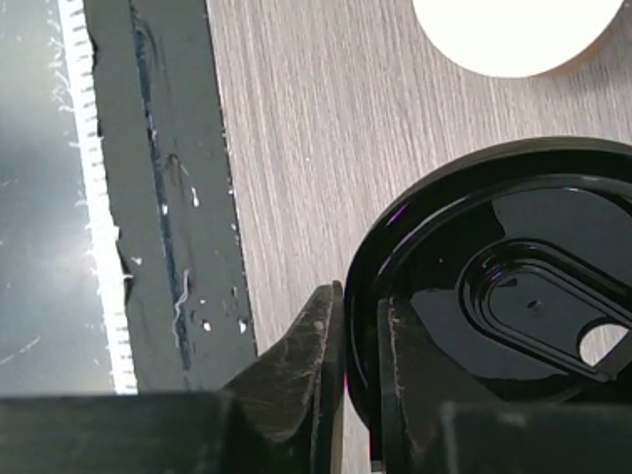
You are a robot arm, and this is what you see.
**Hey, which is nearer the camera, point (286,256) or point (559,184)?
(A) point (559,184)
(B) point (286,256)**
A

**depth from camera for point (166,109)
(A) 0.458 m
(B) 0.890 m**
A

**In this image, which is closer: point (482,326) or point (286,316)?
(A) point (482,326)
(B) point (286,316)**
A

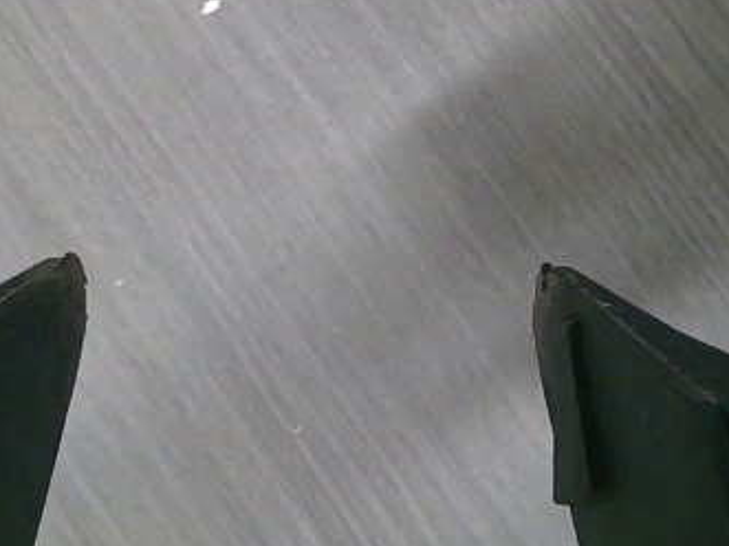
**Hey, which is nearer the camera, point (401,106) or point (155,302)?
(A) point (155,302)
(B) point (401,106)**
B

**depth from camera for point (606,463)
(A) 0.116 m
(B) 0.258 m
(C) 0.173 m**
A

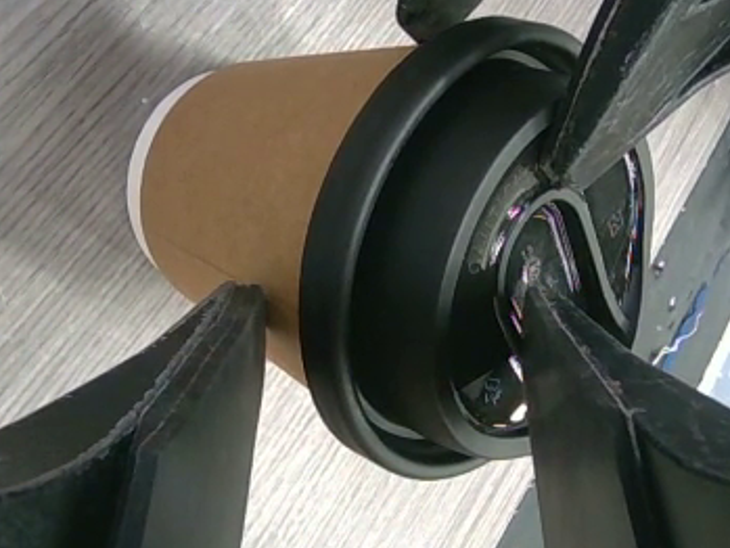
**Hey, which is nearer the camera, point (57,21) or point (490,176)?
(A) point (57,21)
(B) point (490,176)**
B

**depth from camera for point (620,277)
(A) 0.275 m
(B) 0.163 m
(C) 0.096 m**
B

